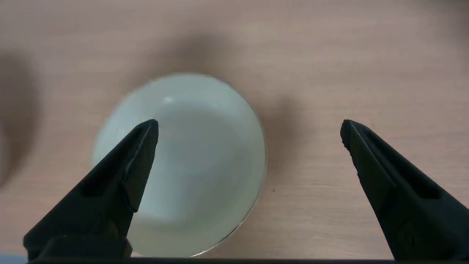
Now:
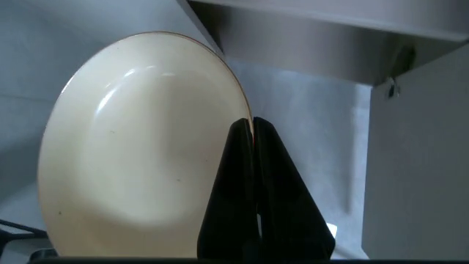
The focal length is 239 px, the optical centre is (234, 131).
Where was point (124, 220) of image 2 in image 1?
out of view
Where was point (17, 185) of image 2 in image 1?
out of view
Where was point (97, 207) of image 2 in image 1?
out of view
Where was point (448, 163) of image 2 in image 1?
out of view
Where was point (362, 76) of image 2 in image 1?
hidden
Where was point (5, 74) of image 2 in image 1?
out of view
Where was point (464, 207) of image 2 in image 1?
out of view
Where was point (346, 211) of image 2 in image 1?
out of view
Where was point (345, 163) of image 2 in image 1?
out of view
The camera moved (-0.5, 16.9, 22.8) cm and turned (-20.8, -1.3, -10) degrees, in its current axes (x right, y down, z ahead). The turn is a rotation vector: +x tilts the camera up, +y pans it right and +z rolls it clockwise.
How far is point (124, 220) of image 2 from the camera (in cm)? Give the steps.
In image 1: out of view, so can't triangulate
Estimated depth ≈ 15.7 cm
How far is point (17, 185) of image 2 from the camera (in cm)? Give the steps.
In image 1: out of view, so can't triangulate
Estimated depth ≈ 64.2 cm
